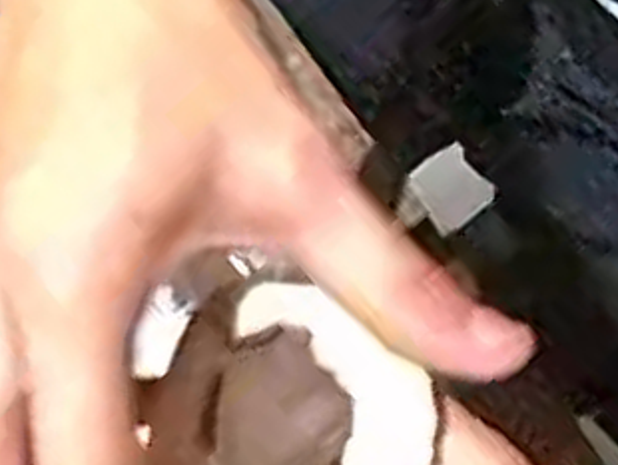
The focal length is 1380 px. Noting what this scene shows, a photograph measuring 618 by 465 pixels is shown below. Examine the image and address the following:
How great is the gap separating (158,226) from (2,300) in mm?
36

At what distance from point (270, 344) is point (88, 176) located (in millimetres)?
62

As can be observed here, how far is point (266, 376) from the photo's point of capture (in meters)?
0.317

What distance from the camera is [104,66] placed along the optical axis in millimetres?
296

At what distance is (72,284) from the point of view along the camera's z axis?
0.924ft

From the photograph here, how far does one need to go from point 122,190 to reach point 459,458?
93mm

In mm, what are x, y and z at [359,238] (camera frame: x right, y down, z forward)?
(11, 1, 300)

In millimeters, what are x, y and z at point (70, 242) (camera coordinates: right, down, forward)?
(-49, 2, 282)

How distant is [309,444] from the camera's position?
0.302m

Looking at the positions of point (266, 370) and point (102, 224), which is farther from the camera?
point (266, 370)

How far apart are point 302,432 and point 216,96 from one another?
0.075m

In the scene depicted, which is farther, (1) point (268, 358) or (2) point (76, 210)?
(1) point (268, 358)

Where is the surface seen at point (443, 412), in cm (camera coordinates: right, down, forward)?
(2.9, 3.9, 30.7)

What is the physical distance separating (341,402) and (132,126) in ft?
0.246

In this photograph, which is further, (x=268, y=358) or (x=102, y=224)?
(x=268, y=358)

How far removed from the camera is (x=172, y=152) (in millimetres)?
291

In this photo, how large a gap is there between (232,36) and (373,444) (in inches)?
3.66

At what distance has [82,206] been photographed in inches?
11.17

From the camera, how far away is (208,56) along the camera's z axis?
296 mm

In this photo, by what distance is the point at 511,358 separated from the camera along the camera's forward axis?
303mm

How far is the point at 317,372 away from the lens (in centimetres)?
30.9
